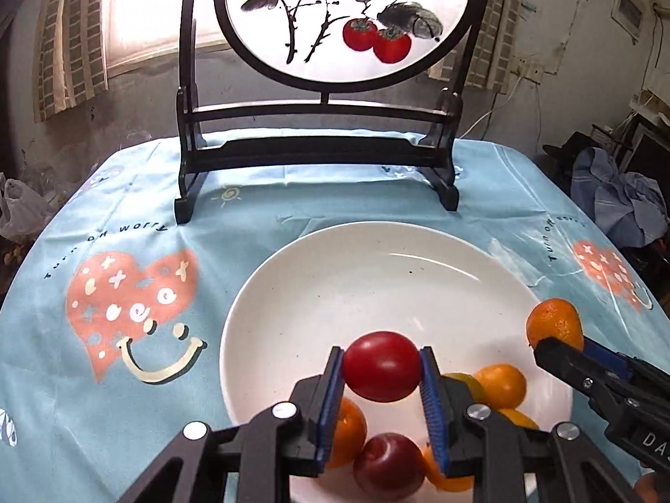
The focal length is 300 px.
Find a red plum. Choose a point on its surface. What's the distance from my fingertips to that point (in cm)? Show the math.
Where the fingertips would meet: at (379, 355), depth ≈ 13.1 cm
Red plum: at (381, 366), depth ≈ 10.3 cm
Forward = object depth − fingertip depth = 10.3 − 13.1 = -2.8 cm
Right of the fingertips ≈ 0.1 cm
Down from the fingertips ≈ -0.3 cm
Total distance = √(forward² + right² + down²) = √((-2.8)² + 0.1² + (-0.3)²) = 2.8 cm
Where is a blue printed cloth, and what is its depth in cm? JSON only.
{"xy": [136, 241], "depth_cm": 24.2}
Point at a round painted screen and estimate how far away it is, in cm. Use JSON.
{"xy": [327, 21], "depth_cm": 24.2}
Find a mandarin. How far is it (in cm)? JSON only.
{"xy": [554, 321], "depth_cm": 15.1}
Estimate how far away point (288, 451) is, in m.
0.064
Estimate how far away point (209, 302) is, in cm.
21.9
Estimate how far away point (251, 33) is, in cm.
23.8
